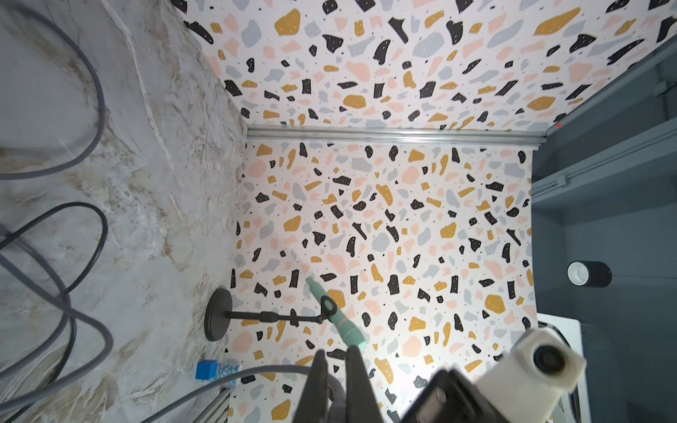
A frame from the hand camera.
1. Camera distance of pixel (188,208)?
Approximately 46.8 cm
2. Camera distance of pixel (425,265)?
Approximately 77.7 cm
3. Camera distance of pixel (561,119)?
Approximately 74.8 cm
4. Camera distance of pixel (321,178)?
Approximately 80.1 cm
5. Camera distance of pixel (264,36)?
Approximately 50.9 cm
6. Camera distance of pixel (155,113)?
Approximately 38.3 cm
